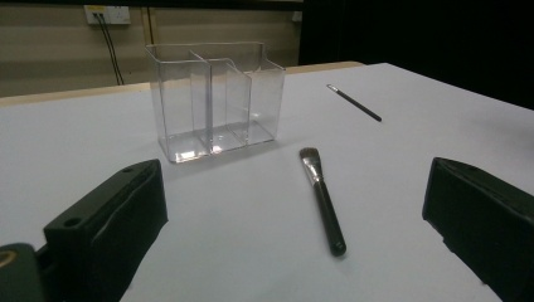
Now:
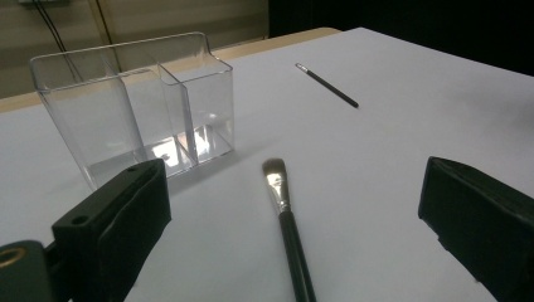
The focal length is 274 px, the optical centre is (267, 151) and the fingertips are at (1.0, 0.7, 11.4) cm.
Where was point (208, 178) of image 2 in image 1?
[254, 156]
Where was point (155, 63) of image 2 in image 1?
[230, 58]
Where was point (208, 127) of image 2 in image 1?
[253, 122]
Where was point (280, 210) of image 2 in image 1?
[314, 181]
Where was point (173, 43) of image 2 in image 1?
[239, 48]
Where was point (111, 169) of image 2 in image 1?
[182, 141]
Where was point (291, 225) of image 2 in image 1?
[324, 192]
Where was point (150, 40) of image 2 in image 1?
[223, 44]
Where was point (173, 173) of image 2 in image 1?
[226, 149]
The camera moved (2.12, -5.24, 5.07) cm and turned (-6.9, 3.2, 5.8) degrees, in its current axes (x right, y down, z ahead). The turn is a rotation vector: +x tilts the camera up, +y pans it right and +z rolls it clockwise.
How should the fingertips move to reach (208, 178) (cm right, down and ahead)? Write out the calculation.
Same point in image 1: (254, 156)
Lens distortion: small
With the camera's turn undone = (254, 156) rotated by (6.9, -3.2, -5.8) degrees = (237, 125)
Shift in y = 125 - 178 = -53 px
Pixels from centre = 125 - 151 = -26 px
Depth = (focal length · move down - pixels from centre · move ahead) / shift = (274 · (-5.24) - (-26) · 5.07) / (-53) = (-1435.76 - (-131.82)) / (-53) = -1303.94 / (-53) = 24.6 cm
Right of the camera = (x - centre x) · depth / focal length = (208 - 267) · 24.6 / 274 = -5.3 cm
Down from the camera = (y - centre y) · depth / focal length = (178 - 151) · 24.6 / 274 = 2.4 cm
From the fingertips = (right, down, depth) - fingertips = (-5.3, 2.4, 24.6) - (1.0, 0.7, 11.4) = (-6.3, 1.7, 13.2) cm
Would the fingertips close on that exact spot? no
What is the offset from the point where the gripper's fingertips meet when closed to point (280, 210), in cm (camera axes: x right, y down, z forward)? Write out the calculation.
Same point in image 1: (314, 181)
Lens distortion: small
With the camera's turn undone = (314, 181) rotated by (6.9, -3.2, -5.8) degrees = (299, 144)
Shift in y = 144 - 210 = -66 px
Pixels from centre = 144 - 151 = -7 px
Depth = (focal length · move down - pixels from centre · move ahead) / shift = (274 · (-5.24) - (-7) · 5.07) / (-66) = (-1435.76 - (-35.49)) / (-66) = -1400.27 / (-66) = 21.2 cm
Right of the camera = (x - centre x) · depth / focal length = (280 - 267) · 21.2 / 274 = 1.0 cm
Down from the camera = (y - centre y) · depth / focal length = (210 - 151) · 21.2 / 274 = 4.6 cm
From the fingertips = (right, down, depth) - fingertips = (1.0, 4.6, 21.2) - (1.0, 0.7, 11.4) = (0.0, 3.9, 9.8) cm
Would the fingertips close on that exact spot? no
